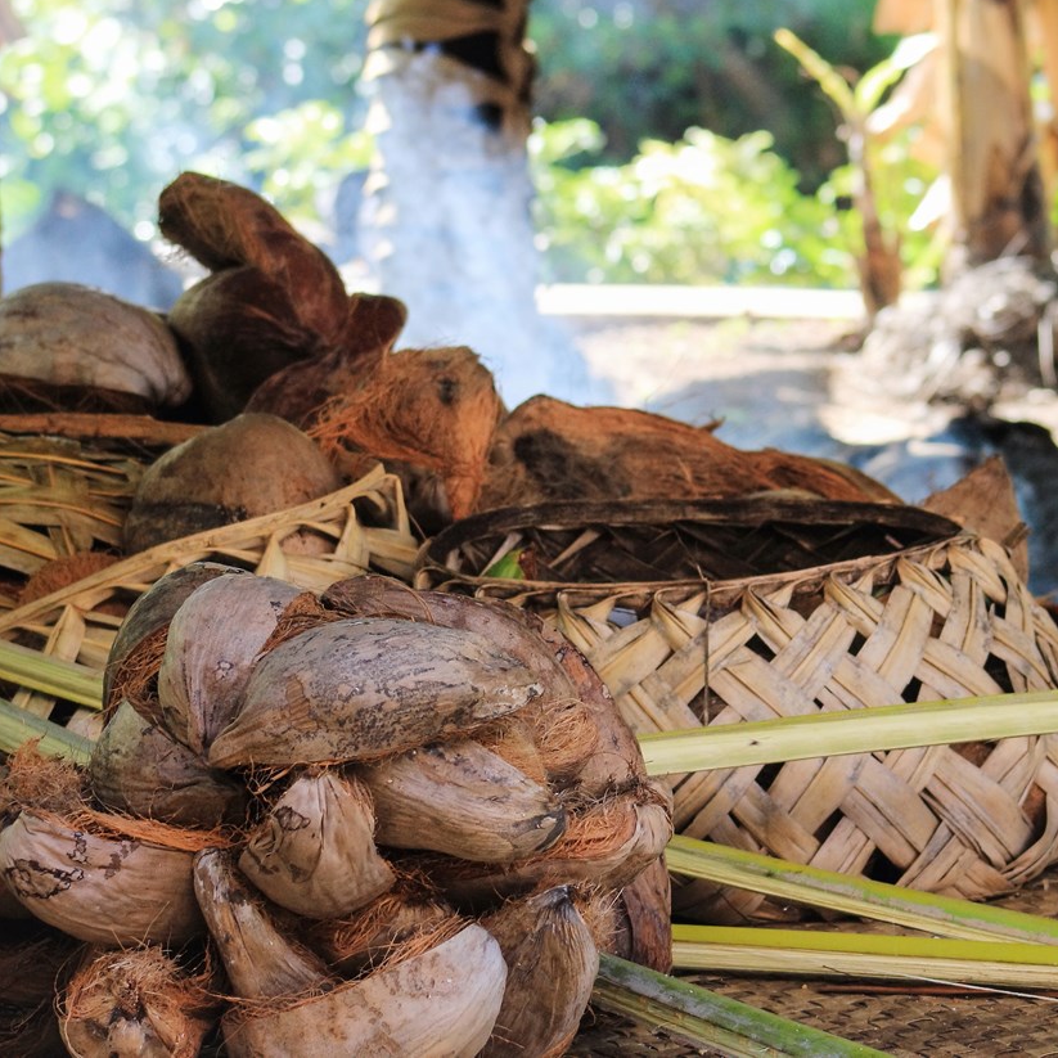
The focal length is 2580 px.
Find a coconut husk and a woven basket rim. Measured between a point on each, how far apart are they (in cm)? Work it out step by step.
Coconut husk: at (643, 460), depth ~ 178.2 cm
Woven basket rim: at (675, 512), depth ~ 160.9 cm
Difference across the image ~ 4.3 cm
Depth difference = 178.2 - 160.9 = 17.3 cm
Distance = sqrt(difference across the image**2 + depth difference**2) = sqrt(4.3**2 + 17.3**2) = 17.8 cm
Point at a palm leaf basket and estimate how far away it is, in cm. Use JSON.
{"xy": [809, 656], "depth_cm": 149.6}
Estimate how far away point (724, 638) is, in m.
1.49
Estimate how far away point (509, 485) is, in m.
1.76
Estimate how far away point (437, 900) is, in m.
1.20
